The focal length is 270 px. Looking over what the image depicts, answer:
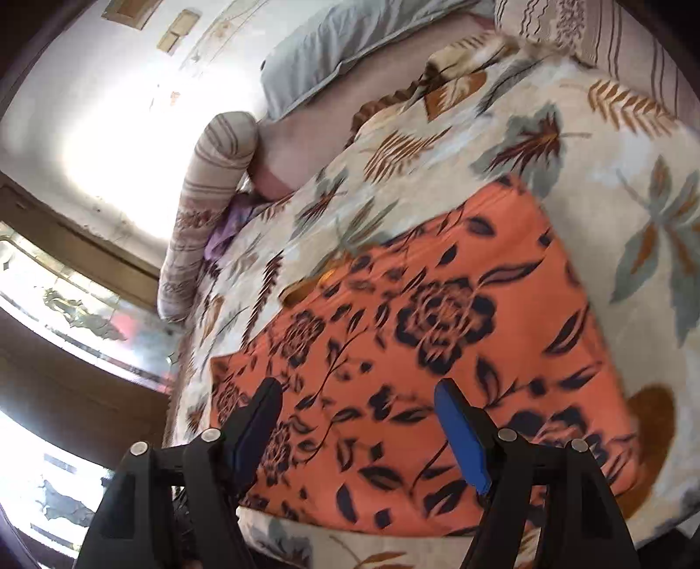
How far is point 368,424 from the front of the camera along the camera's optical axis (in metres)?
0.18

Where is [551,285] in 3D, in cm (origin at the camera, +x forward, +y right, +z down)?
(13.0, 11.8, -1.4)

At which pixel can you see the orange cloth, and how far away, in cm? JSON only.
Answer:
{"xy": [437, 333], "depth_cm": 18.1}

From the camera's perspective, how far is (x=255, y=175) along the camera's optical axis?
0.62 meters

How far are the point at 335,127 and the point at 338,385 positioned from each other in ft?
1.76

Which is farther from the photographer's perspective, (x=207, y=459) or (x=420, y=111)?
(x=420, y=111)

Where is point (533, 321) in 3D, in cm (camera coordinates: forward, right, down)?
(13.2, 10.4, 0.8)

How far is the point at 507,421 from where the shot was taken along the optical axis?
4.74 inches

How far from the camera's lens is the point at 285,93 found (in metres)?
0.39

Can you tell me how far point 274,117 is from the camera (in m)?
0.43

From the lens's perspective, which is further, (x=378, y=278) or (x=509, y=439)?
(x=378, y=278)

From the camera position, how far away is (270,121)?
0.45m

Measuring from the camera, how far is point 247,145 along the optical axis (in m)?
0.49

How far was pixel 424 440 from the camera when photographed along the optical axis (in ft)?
0.49

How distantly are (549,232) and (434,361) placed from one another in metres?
0.12

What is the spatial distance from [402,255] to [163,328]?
4.205ft

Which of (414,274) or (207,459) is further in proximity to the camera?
(414,274)

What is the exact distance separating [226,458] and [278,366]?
9.37 inches
